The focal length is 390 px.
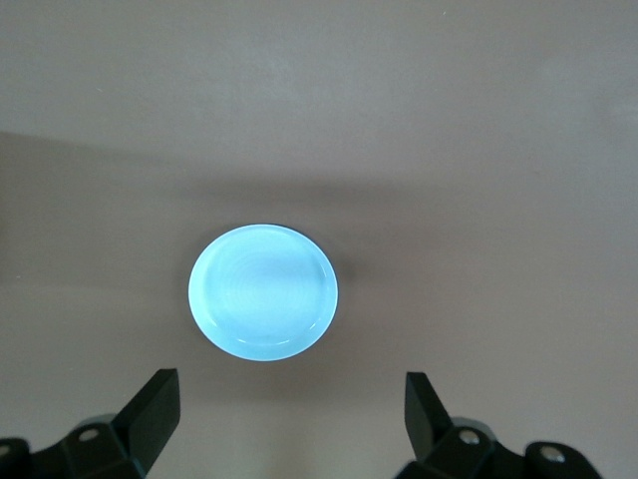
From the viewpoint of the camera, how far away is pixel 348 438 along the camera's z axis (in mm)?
574

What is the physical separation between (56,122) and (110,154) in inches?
2.55

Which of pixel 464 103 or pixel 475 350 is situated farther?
pixel 475 350

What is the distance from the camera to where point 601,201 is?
1.631 ft

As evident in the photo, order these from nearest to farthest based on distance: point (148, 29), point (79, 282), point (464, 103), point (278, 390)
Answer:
point (148, 29), point (464, 103), point (79, 282), point (278, 390)

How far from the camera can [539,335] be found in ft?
1.793

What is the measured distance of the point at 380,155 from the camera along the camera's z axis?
0.463 metres

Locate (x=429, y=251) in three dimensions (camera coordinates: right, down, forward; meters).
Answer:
(0.140, 0.014, 0.501)

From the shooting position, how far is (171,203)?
0.463 metres

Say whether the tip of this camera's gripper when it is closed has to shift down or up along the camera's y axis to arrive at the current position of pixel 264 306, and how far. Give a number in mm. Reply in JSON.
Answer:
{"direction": "down", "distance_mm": 26}

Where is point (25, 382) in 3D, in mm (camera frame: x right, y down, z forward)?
(-398, 190, 514)

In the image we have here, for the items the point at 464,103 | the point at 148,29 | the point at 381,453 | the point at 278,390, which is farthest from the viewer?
the point at 381,453

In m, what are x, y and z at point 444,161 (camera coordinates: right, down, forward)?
(0.149, -0.097, 0.470)

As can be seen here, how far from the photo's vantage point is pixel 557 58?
445 mm

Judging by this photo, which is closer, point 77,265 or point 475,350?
point 77,265

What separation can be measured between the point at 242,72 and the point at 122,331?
361mm

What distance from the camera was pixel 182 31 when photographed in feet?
1.356

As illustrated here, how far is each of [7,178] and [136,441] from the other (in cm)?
46.8

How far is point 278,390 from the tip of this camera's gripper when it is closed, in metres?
0.412

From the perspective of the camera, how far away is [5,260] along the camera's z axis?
1.536ft

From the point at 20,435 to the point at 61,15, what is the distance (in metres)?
0.546

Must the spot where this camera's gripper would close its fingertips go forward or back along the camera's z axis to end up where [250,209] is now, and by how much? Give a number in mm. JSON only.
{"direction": "forward", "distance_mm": 307}

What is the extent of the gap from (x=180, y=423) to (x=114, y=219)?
304mm

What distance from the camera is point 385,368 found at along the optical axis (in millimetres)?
545

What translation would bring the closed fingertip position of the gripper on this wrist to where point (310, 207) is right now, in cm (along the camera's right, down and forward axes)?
(-0.3, -10.1, 31.1)

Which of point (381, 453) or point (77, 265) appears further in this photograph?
point (381, 453)

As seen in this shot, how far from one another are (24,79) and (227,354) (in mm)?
399
